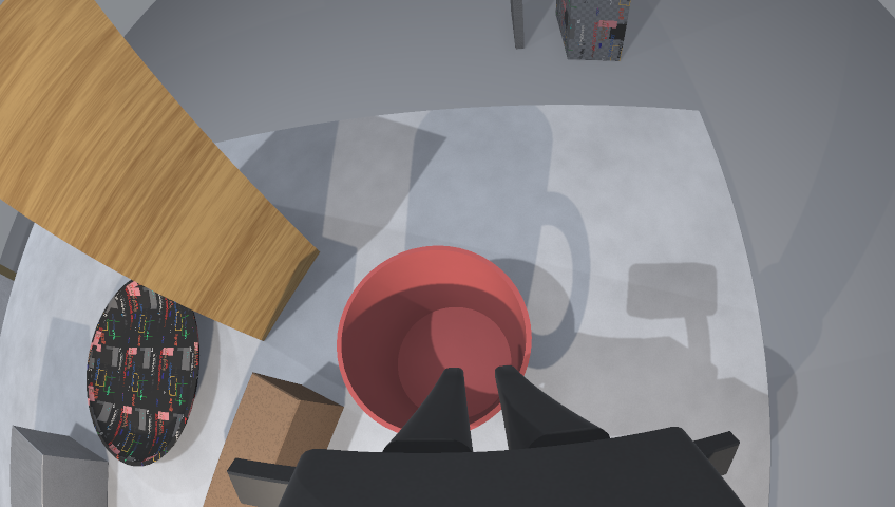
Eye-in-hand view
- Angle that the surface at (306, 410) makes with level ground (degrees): 90
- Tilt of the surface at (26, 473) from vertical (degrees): 90
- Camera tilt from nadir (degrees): 26
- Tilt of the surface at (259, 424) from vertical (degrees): 90
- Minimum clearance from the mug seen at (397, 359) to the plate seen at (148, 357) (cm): 15.0
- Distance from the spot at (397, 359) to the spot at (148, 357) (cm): 23.9
